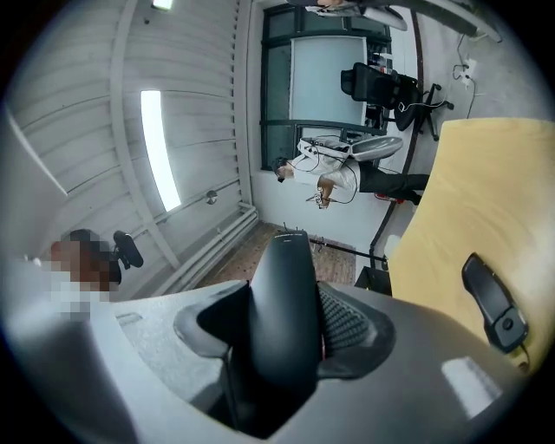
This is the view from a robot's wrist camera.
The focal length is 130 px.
(1) Depth estimate for the spot at pixel (238, 147), please. Measure in feet. Format: JSON
Solution: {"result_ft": 6.9}
(2) Which has the lower depth value, the spot at pixel (337, 247) or the spot at pixel (231, 152)? Format: JSON
Solution: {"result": "spot at pixel (337, 247)"}
(3) What depth does the camera see the spot at pixel (264, 106) at in feet? Format: JSON
Solution: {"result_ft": 6.3}
(4) What depth does the camera see the spot at pixel (274, 181) at in feet? Format: JSON
Solution: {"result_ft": 7.6}
(5) If I drew a straight line from the spot at pixel (264, 106) to the spot at pixel (240, 143), how long would it be in feet? Format: JSON
Solution: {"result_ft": 2.7}
